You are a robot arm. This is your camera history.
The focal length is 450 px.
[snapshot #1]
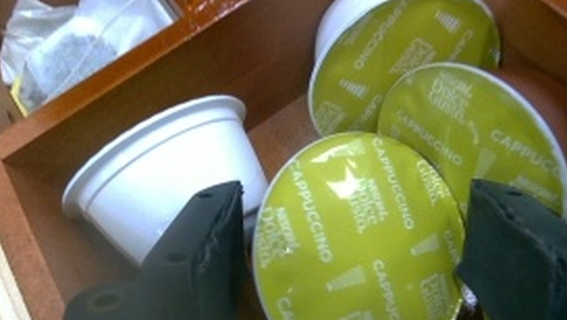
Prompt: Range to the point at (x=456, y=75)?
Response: Approximately 4in.

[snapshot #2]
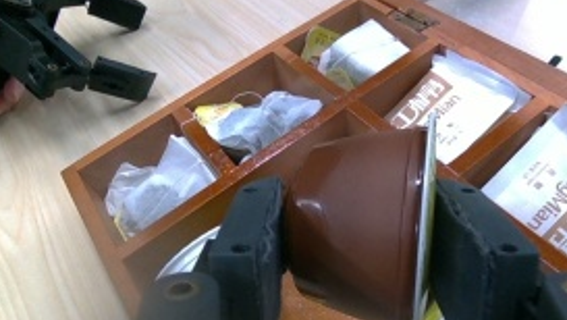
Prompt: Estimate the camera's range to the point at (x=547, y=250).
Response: Approximately 6in.

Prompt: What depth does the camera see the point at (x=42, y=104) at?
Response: Approximately 14in.

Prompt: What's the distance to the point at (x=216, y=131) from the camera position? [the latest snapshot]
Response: Approximately 9in.

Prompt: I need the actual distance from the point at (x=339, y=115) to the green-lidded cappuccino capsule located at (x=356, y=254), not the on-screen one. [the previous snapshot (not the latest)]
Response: Approximately 2in.

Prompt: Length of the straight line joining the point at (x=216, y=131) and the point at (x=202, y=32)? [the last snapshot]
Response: Approximately 7in.

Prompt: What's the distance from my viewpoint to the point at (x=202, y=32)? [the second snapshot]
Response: Approximately 15in.

